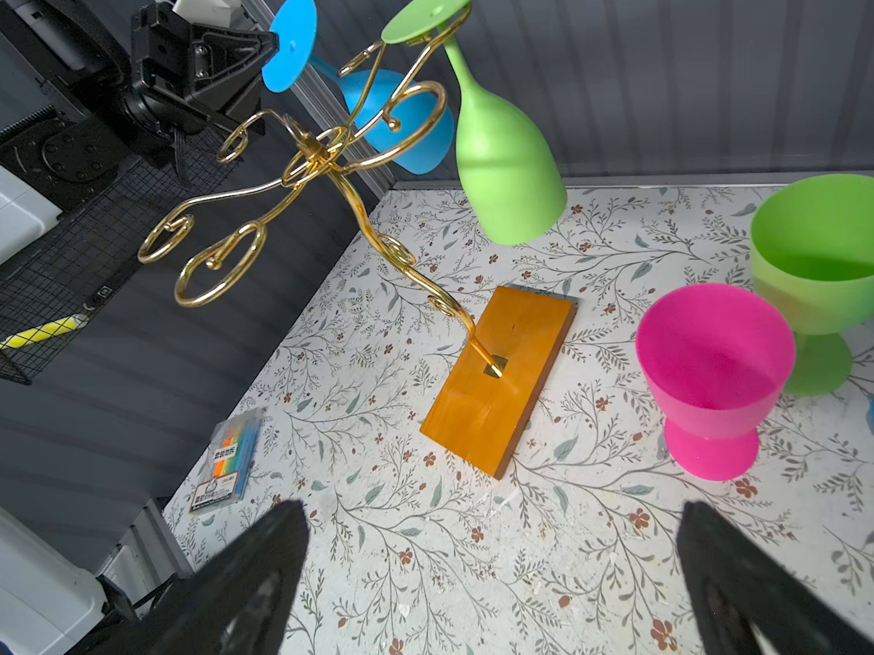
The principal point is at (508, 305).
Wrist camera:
Question: Assuming camera axes x right, y down, z forward, what's the position vector of the green cup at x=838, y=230 with respect to the gripper fingertips, in millimeters?
Answer: (247, -99, 178)

Question: Could you estimate how far the pink goblet is from the gripper's fingertips in each direction? Please give signed x, y, z in millimeters, where the axes are x right, y down, z forward.
Answer: (162, -26, 186)

